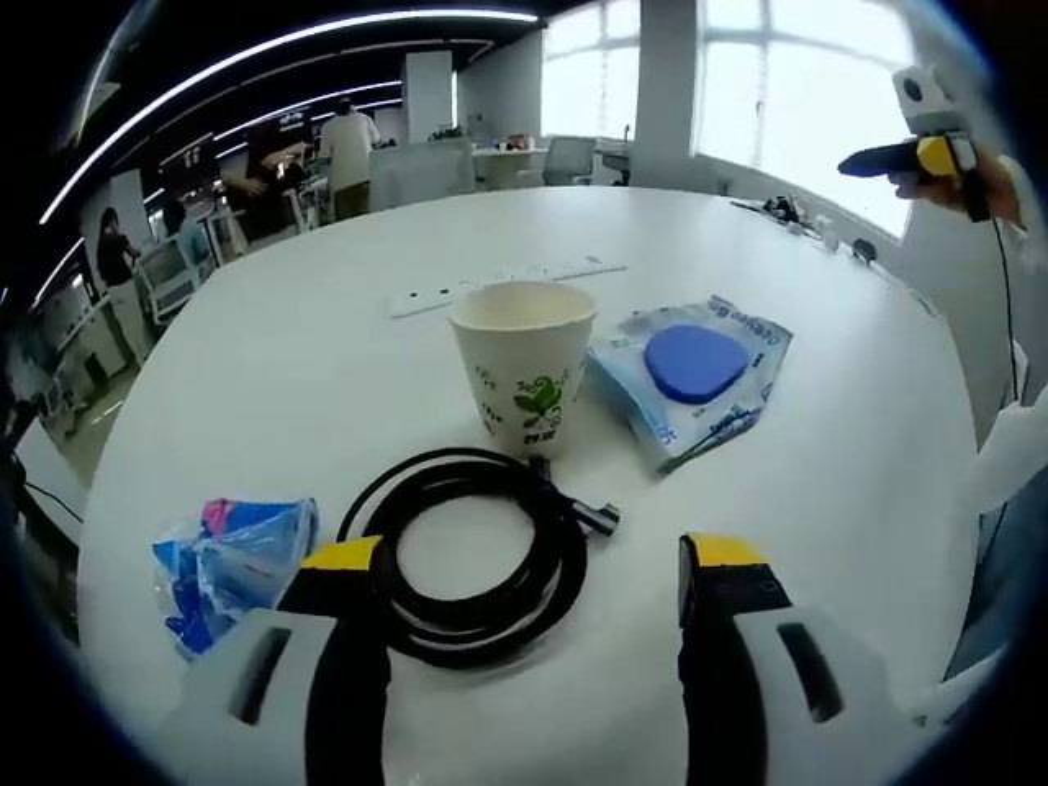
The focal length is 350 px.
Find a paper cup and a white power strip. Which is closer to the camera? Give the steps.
Paper cup: at (521, 331), depth ≈ 13.7 cm
White power strip: at (416, 302), depth ≈ 33.5 cm
Depths: 13.7 < 33.5
Answer: paper cup
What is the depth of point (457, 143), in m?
1.203
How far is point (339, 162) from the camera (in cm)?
176.8
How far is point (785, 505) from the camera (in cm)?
16.3
